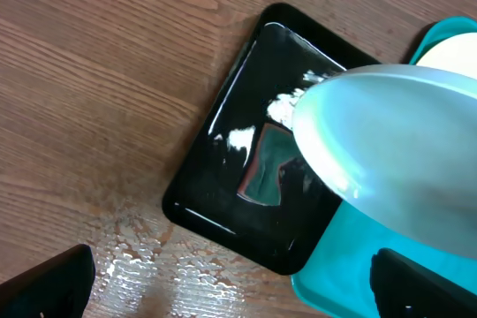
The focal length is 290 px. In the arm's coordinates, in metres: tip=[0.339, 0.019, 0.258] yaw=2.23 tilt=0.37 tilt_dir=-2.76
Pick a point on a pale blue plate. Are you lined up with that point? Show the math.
Pale blue plate: pixel (409, 177)
Spot straight below the gripper: (210, 166)
Offset right in the image ≈ 0.158 m
Offset up in the image ≈ 0.007 m (measured parallel to the ground, though from here the point appears below the landing spot)
Image right, in the arm's axes = (cos(yaw), sin(yaw)) = (cos(2.23), sin(2.23)) = (-0.612, 0.790)
Image up, in the arm's axes = (-sin(yaw), cos(yaw)) = (-0.790, -0.612)
Move = offset right × image right + offset up × image up = 0.158 × (-0.612, 0.790) + 0.007 × (-0.790, -0.612) = (-0.102, 0.121) m
Goal = tip + move = (0.339, 0.019) + (-0.102, 0.121) = (0.237, 0.140) m
Length of the move = √((-0.102)² + 0.121²) = 0.158 m
Lined up (within 0.02 m)? 0.158 ≥ 0.02, so no
